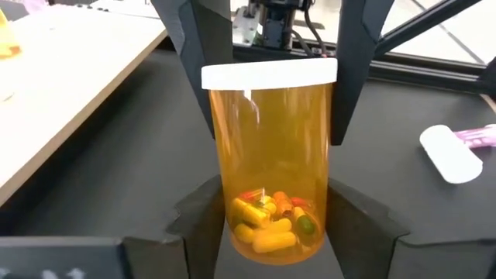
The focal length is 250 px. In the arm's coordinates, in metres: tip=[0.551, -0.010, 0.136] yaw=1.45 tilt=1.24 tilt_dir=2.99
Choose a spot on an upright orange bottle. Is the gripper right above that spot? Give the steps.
Upright orange bottle: at (276, 167)
Where the gripper would land: (273, 185)
Gap right in the image ≈ -0.005 m
Gap up in the image ≈ -0.018 m, ignoring height (the point only appears above the landing spot because of the viewpoint)
Image right, in the arm's axes = (cos(yaw), sin(yaw)) = (cos(1.45), sin(1.45)) = (0.121, 0.993)
Image up, in the arm's axes = (-sin(yaw), cos(yaw)) = (-0.993, 0.121)
Move = gap right × image right + gap up × image up = -0.005 × (0.121, 0.993) + (-0.018) × (-0.993, 0.121) = (0.017, -0.007) m
Target = tip + move = (0.551, -0.010) + (0.017, -0.007) = (0.568, -0.017) m
Length of the move = √(0.017² + (-0.007)²) = 0.018 m
Lined up (within 0.02 m)? 0.018 < 0.02, so yes
